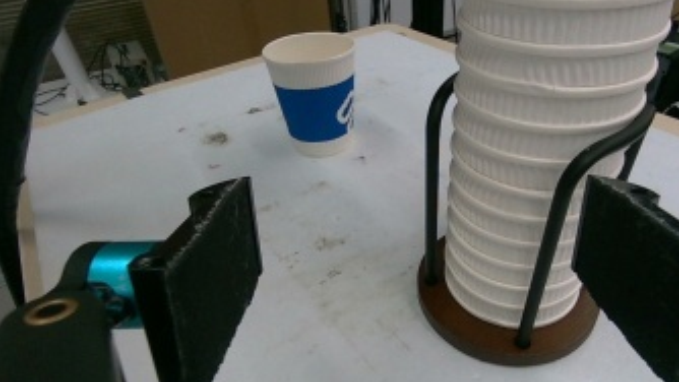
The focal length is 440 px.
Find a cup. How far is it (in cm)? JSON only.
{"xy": [297, 68], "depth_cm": 34.6}
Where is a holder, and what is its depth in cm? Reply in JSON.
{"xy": [523, 346], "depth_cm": 22.7}
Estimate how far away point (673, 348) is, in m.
0.077
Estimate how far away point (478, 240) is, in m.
0.213
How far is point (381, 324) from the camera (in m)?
0.260
